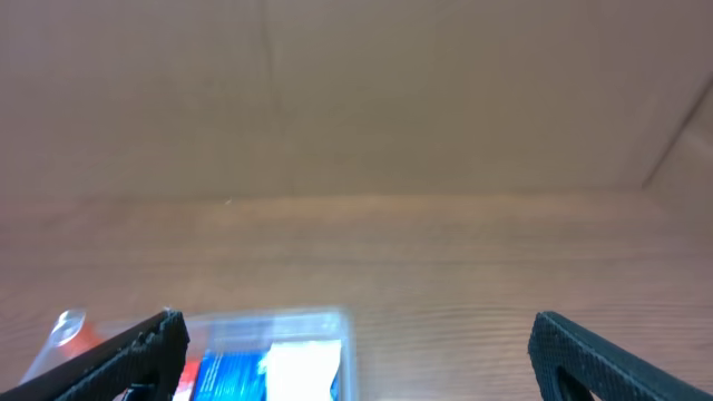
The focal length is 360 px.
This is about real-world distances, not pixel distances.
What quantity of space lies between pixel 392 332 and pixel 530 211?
0.347 meters

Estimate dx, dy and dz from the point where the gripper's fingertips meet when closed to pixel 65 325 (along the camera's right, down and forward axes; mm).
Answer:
(-280, 89, 253)

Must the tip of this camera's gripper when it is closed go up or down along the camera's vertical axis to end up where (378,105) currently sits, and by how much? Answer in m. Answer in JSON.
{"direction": "up", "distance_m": 0.184}

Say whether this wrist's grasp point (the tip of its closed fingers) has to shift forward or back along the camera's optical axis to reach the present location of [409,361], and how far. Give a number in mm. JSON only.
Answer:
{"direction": "forward", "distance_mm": 353}

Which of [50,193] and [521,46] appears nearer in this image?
[521,46]

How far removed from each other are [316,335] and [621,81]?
58.7 centimetres

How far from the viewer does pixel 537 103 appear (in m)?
0.570

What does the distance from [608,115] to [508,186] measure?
194 mm

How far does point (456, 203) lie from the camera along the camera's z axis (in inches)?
26.22

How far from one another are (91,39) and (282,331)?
19.36 inches

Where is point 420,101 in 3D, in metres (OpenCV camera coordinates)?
(0.106, -0.153, 0.569)

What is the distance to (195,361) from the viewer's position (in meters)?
0.428

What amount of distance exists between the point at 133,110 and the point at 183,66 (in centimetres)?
12.9

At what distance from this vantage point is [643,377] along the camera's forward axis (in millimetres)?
61

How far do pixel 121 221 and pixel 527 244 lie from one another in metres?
0.719

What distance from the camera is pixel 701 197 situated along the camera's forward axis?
1.915 ft

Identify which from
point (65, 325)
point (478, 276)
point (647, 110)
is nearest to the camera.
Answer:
point (65, 325)

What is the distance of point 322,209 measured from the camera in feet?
2.194

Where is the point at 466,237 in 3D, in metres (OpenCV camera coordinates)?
(0.188, 0.065, 0.602)

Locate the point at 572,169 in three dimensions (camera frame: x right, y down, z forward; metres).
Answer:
(0.400, -0.053, 0.656)

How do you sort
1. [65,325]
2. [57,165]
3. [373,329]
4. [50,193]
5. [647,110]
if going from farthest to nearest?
[50,193] → [57,165] → [647,110] → [373,329] → [65,325]

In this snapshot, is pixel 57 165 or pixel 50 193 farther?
pixel 50 193

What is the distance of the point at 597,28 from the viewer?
1.632 feet

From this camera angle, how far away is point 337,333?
0.480 m

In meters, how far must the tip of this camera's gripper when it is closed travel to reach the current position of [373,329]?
0.415

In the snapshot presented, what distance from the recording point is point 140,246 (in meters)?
0.617

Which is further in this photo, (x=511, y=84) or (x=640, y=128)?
(x=640, y=128)
